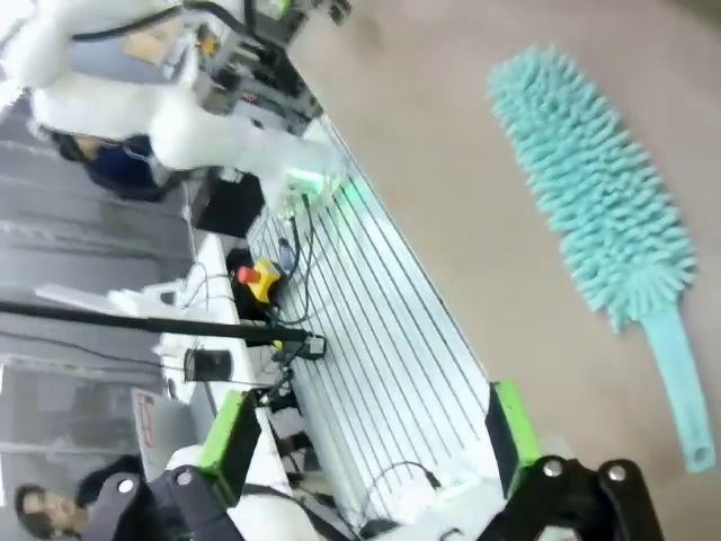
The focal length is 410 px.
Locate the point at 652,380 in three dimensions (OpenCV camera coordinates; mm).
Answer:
(245, 86, 272)

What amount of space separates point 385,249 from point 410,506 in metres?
0.46

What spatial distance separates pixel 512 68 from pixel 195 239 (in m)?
3.81

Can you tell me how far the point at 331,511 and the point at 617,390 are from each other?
0.64m

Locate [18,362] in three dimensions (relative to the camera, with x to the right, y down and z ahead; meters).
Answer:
(-2.568, 0.633, 2.237)

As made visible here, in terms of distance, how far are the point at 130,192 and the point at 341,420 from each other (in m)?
2.58

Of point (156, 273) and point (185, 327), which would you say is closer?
point (185, 327)

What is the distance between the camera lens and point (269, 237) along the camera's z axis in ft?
3.49

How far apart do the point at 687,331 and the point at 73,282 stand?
3.83 m

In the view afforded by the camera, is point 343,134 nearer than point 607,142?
No

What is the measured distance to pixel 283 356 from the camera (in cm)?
77.0

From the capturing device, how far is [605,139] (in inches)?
12.45

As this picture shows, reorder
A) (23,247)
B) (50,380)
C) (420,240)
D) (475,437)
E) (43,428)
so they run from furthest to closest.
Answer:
(23,247)
(50,380)
(43,428)
(475,437)
(420,240)

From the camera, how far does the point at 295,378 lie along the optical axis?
894 mm

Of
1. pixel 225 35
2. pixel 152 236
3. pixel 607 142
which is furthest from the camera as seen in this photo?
pixel 152 236

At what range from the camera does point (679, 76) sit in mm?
264

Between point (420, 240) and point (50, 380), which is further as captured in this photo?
point (50, 380)

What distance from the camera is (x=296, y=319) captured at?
922 millimetres

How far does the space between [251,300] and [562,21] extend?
90.0 cm

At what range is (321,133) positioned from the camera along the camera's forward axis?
3.088 ft

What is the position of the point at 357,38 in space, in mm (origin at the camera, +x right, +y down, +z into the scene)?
(-5, -438, 659)

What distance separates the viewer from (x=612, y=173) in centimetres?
31.0

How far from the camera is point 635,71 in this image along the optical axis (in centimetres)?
30.0
